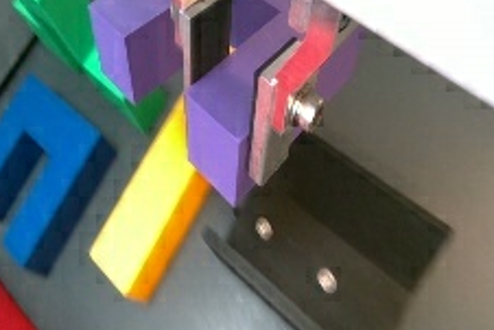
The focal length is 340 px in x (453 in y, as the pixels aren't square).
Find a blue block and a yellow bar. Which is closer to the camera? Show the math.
Blue block: pixel (36, 123), depth: about 29.7 cm
Yellow bar: pixel (151, 219), depth: about 24.0 cm
Compare the depths: 24.0 < 29.7
Answer: yellow bar
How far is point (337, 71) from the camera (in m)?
0.171
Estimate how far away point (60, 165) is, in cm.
28.0
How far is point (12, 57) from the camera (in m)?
0.353
